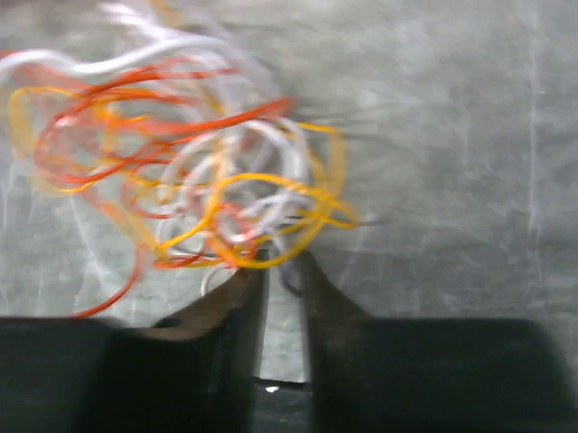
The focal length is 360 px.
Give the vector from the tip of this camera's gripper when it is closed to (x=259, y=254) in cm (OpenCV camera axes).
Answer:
(-1.0, -0.2, -0.3)

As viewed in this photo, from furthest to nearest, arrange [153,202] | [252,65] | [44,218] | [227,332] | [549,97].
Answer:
[44,218], [153,202], [252,65], [549,97], [227,332]

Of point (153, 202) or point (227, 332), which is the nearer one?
point (227, 332)

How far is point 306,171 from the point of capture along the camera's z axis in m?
0.14

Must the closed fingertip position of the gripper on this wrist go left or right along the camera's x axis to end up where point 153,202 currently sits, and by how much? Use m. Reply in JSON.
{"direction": "left", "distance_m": 0.062}

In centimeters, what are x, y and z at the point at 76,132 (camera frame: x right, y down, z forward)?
(-10.6, -4.0, 17.0)

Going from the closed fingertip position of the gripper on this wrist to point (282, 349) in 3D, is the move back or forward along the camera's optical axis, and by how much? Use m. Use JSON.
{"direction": "forward", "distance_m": 0.024}

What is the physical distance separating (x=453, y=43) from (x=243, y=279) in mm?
111

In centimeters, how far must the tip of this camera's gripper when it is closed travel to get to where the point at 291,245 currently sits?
0.7

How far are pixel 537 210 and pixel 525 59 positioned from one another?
5.5 centimetres

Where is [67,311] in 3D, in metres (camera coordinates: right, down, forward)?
(-0.131, 0.056, 0.202)

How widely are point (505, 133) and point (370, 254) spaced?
6.8cm

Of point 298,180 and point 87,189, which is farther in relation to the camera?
point 87,189

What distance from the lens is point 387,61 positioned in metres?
0.13

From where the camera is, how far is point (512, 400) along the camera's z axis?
0.03 meters

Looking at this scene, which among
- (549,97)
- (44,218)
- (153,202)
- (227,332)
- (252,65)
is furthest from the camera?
(44,218)

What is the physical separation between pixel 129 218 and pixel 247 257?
0.07 metres

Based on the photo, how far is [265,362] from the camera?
6.99 inches

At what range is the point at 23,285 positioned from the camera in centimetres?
20.5

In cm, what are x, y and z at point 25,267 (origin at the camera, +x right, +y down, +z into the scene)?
(-15.5, 3.0, 20.1)

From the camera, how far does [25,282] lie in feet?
0.67

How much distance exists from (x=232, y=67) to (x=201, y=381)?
11.7cm

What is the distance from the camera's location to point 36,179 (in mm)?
183

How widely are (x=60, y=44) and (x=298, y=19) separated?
112mm

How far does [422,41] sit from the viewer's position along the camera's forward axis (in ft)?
0.42

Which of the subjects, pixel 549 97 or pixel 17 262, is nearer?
pixel 549 97

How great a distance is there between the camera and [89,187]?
0.18 m
